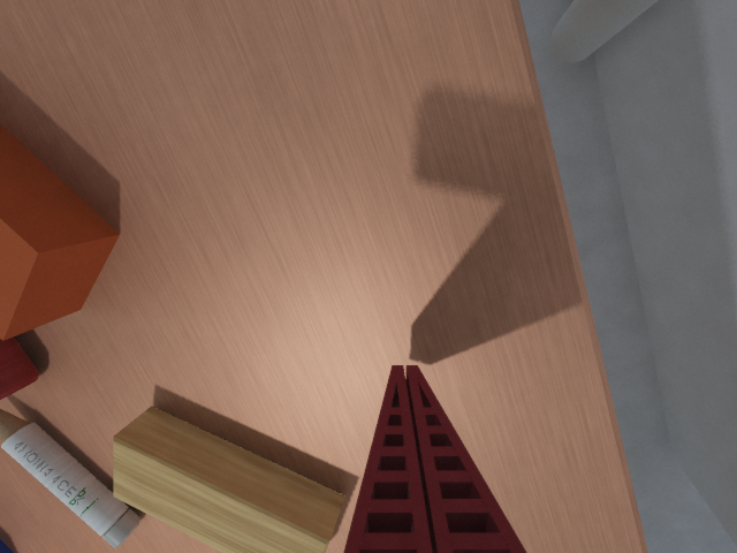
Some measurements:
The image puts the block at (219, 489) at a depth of 13 cm.
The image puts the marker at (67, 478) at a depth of 17 cm.
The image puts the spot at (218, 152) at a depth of 11 cm.
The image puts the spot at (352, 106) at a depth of 9 cm.
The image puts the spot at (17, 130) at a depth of 12 cm.
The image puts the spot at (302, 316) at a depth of 12 cm.
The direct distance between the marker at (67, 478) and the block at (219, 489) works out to 10 cm.
